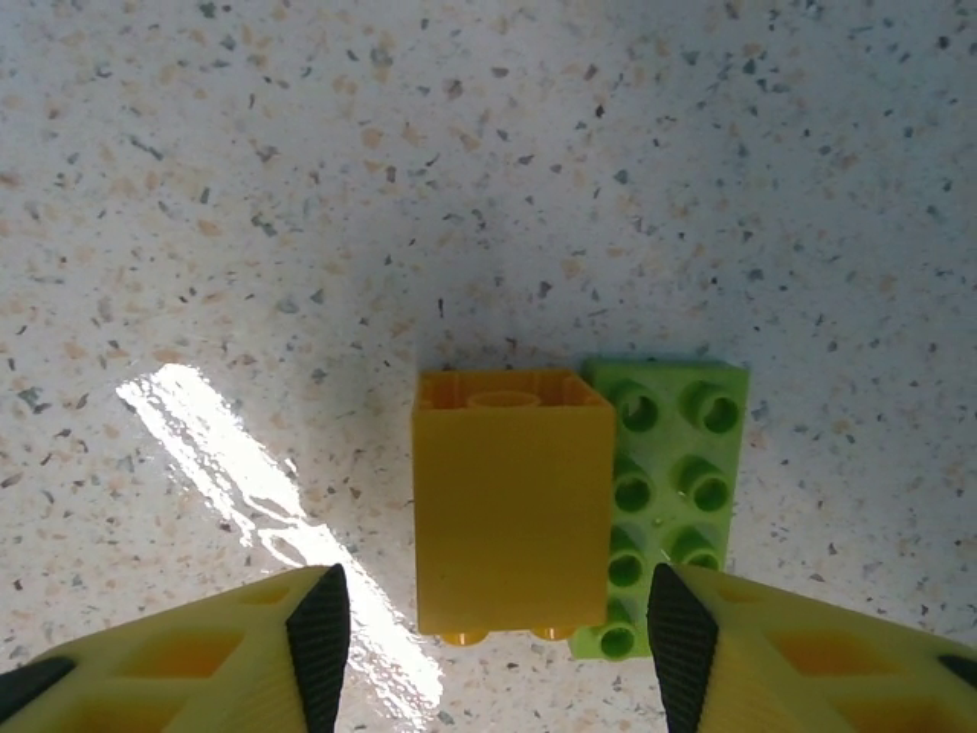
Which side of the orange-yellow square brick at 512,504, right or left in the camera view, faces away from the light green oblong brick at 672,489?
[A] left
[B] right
A
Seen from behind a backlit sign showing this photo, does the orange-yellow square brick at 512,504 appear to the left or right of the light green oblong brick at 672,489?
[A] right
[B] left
A
